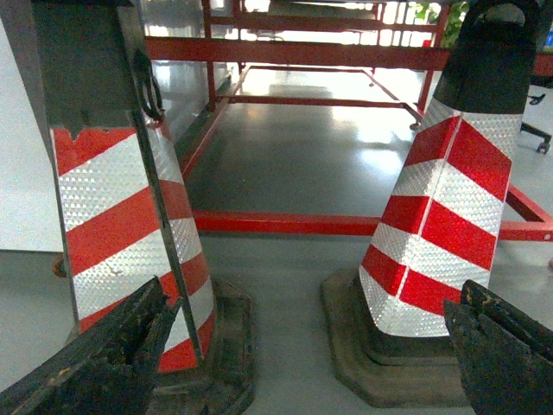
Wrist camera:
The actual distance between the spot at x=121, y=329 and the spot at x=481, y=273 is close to 64.8 cm.
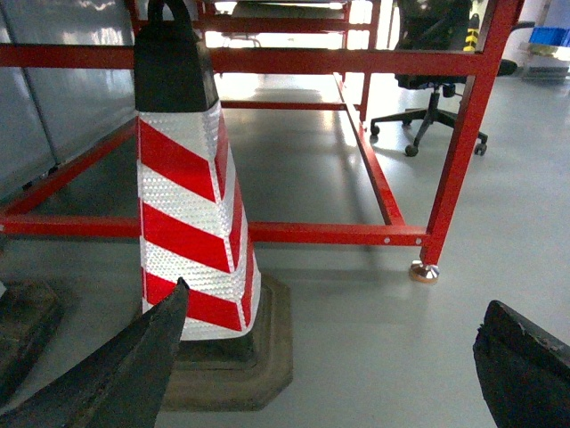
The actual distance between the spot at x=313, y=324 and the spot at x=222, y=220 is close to 38.9 cm.
